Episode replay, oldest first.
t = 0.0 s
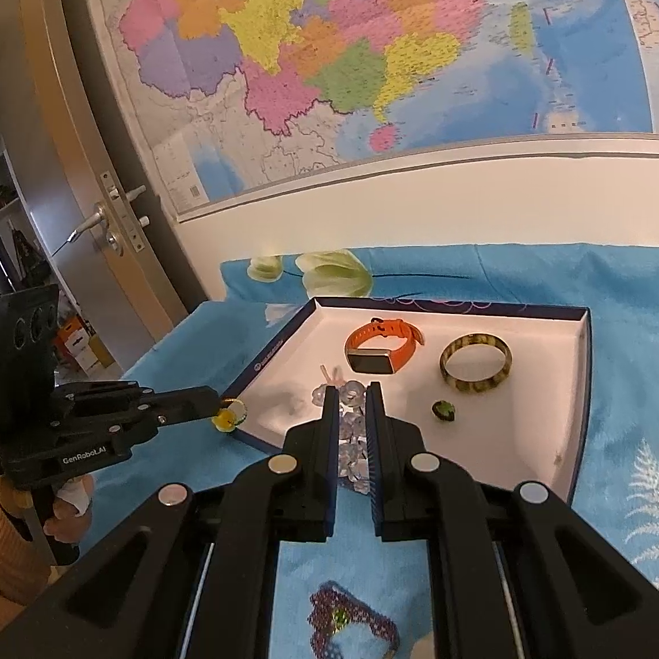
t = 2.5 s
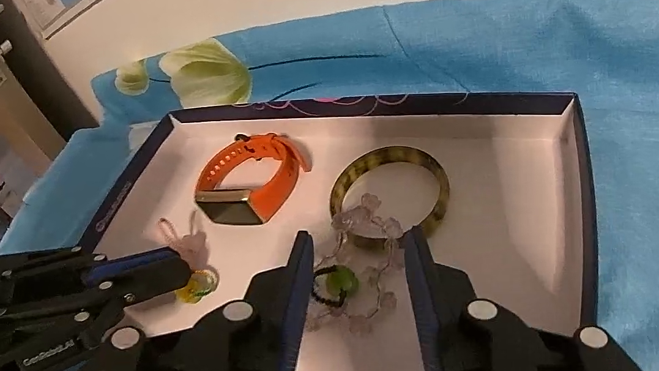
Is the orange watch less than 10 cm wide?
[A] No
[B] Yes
[B] Yes
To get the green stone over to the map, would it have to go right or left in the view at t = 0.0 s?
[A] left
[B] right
[A] left
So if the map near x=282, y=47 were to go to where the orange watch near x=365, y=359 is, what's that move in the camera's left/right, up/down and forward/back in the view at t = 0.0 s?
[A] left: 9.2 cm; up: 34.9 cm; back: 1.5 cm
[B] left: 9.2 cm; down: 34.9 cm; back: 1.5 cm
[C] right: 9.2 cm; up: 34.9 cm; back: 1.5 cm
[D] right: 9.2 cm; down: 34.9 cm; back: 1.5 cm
[D] right: 9.2 cm; down: 34.9 cm; back: 1.5 cm
